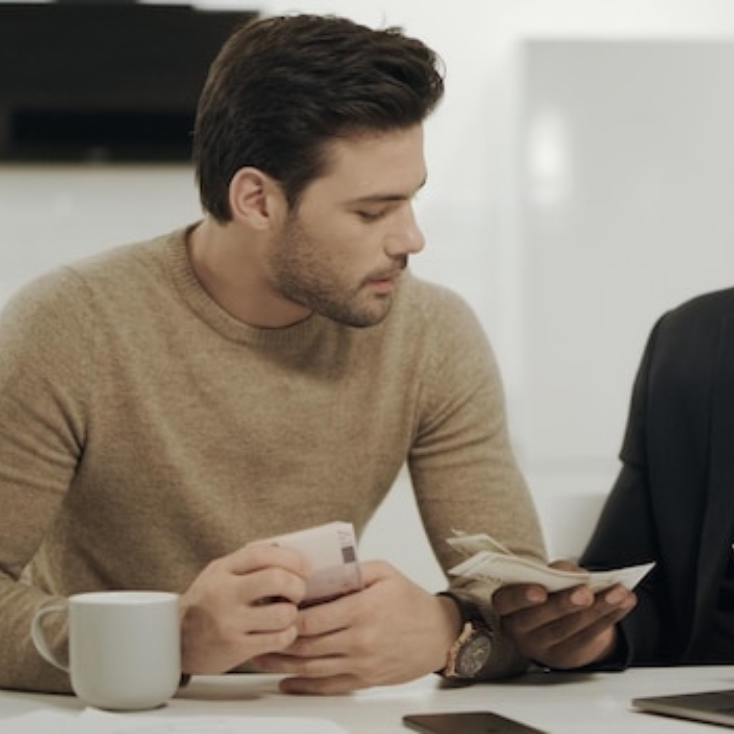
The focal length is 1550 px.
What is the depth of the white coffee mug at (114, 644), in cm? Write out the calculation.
Endpoints: (30, 636), (180, 636)
Real size ≈ 13.1 cm
Apparent size = 180 - 30 = 150 px
Depth = focal length * real size / apparent size = 1550 * 13.1 / 150 = 135.4 cm
